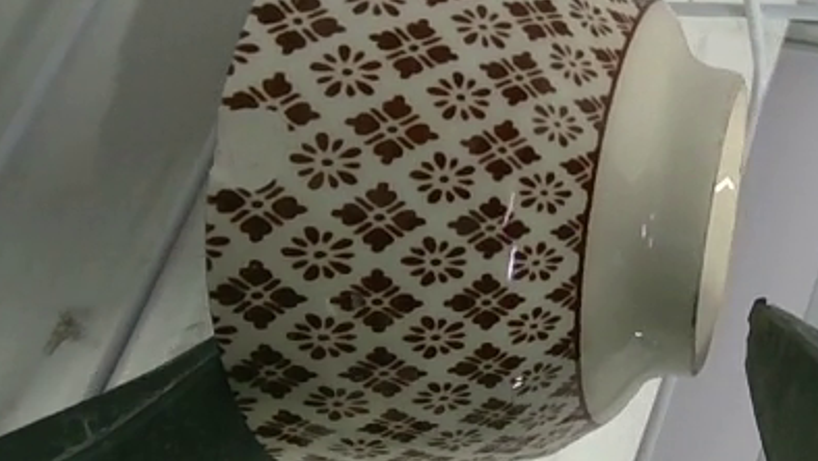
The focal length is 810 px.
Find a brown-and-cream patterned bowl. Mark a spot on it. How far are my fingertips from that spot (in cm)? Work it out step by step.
Where the fingertips would meet: at (515, 323), depth ≈ 14.9 cm
Brown-and-cream patterned bowl: at (476, 175), depth ≈ 10.3 cm
Forward = object depth − fingertip depth = 10.3 − 14.9 = -4.6 cm
Right of the fingertips ≈ -0.4 cm
Down from the fingertips ≈ -2.5 cm
Distance = √(forward² + right² + down²) = √((-4.6)² + (-0.4)² + (-2.5)²) = 5.3 cm
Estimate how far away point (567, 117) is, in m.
0.107
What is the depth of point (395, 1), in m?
0.108
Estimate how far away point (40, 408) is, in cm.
14.2
